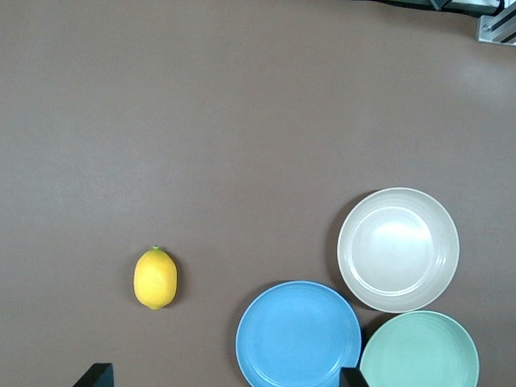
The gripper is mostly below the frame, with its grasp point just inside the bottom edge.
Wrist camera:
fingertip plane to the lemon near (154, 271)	0.387 m.
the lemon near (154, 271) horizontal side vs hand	Left.
